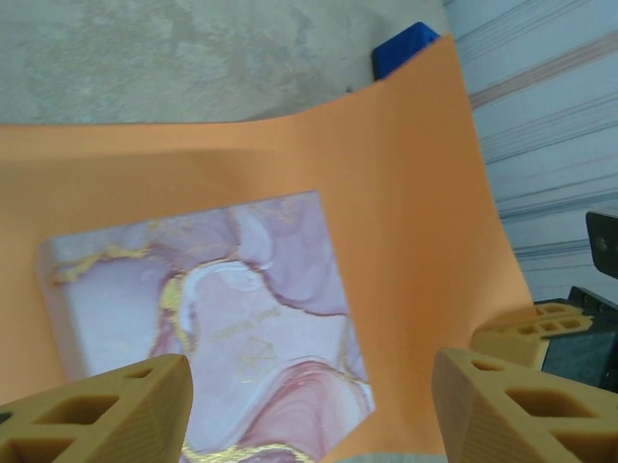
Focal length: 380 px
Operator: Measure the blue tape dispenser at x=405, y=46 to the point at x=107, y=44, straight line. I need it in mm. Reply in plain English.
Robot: Looks like 307 millimetres.
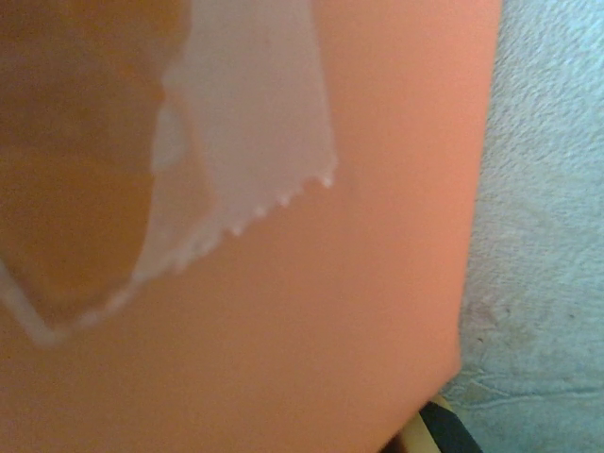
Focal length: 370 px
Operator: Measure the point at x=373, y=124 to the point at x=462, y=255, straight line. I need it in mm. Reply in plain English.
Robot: Looks like 28 millimetres.
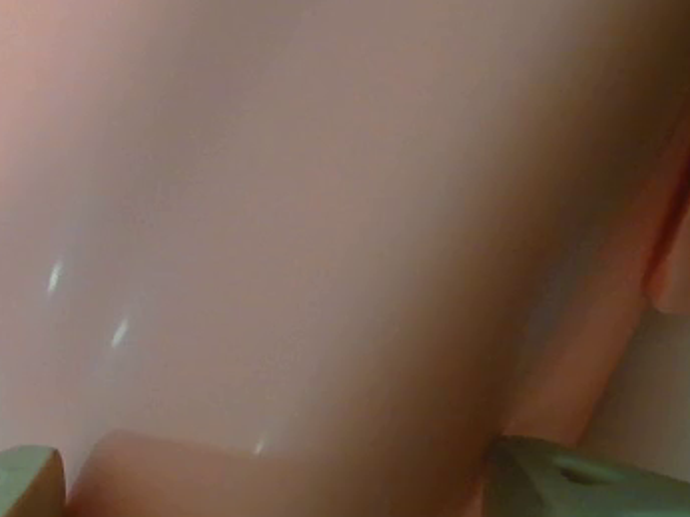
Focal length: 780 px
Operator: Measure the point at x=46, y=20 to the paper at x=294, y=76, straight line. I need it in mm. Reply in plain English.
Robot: Looks like 42 millimetres.
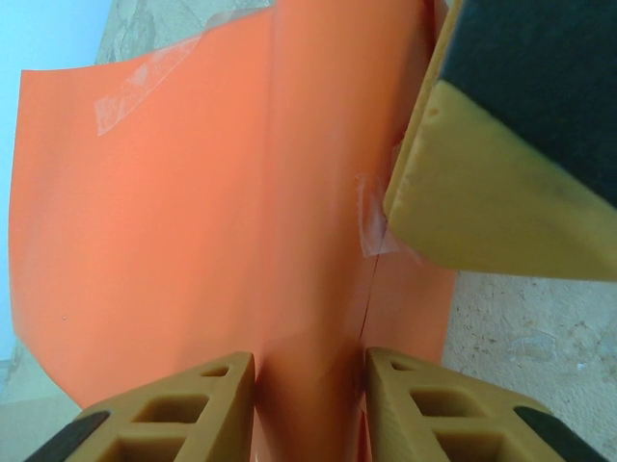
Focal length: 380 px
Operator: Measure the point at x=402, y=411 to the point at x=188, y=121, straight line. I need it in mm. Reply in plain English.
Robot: Looks like 111 millimetres.
